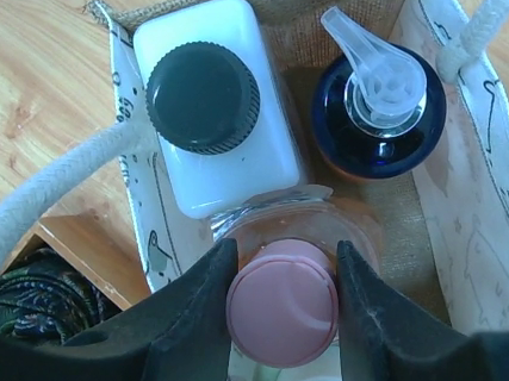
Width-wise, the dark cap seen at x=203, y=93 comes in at 3.5 centimeters.
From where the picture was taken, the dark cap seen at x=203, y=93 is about 14.6 centimeters away.
